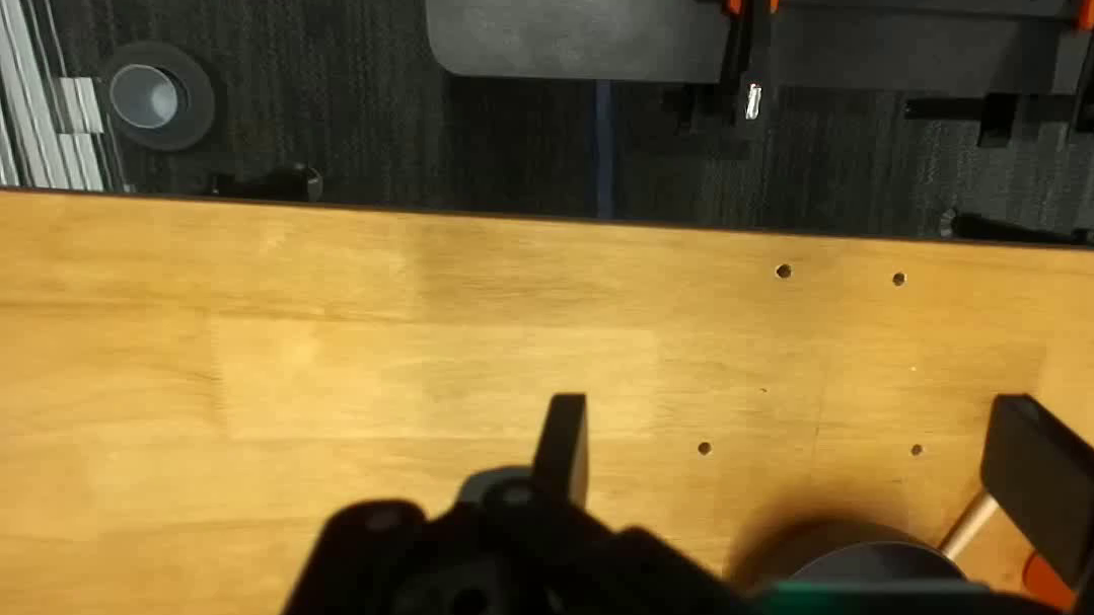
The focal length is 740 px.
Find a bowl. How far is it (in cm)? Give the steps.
Position in the image: (880, 562)
Opposite edges: (803, 565), (949, 560)
Span in pixels = sqrt((949 - 803)**2 + (565 - 560)**2) = 146 px
True span ~ 10.0 cm
Depth = focal length * true span / span in pixels = 740 * 10.0 / 146 = 50.7 cm
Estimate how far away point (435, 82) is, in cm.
120.2
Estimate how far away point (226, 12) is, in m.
1.129
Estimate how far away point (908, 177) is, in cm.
136.3
